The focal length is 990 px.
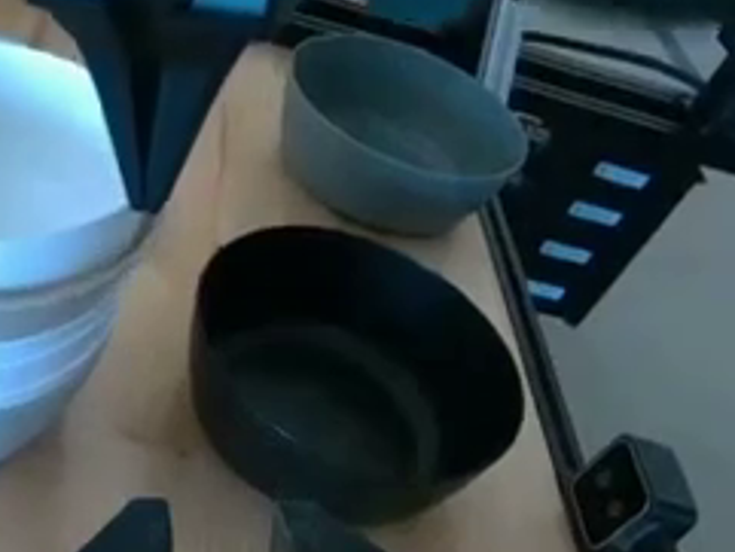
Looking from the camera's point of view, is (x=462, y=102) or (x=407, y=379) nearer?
(x=407, y=379)

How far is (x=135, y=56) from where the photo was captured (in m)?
0.294

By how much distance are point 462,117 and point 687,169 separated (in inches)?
11.47

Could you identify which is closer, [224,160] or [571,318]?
[224,160]

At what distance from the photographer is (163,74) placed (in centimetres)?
29.8

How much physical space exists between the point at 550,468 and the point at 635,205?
0.444 meters

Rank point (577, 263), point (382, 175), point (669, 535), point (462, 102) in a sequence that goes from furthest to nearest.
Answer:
point (577, 263)
point (462, 102)
point (382, 175)
point (669, 535)

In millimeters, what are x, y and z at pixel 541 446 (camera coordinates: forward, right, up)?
(566, 91, -94)

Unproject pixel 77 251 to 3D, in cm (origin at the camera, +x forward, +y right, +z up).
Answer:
(31.2, -9.4, 0.9)

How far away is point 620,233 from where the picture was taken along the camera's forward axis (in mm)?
968

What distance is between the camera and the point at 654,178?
0.932 metres

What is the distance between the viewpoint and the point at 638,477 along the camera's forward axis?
49.5cm

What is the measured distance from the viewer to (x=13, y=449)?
38.1cm

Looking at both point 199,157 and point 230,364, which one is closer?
point 230,364

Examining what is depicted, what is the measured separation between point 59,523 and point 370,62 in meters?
0.435

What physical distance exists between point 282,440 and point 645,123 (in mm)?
582

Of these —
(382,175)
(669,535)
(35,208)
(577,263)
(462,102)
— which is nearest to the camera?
(35,208)

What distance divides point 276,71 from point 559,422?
339mm

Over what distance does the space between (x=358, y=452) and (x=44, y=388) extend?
194 millimetres

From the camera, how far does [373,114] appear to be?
0.734m

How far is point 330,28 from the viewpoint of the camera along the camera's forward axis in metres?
0.807

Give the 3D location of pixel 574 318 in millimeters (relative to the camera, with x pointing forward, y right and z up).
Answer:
(1032, 193, -44)

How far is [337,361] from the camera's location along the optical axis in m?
0.543
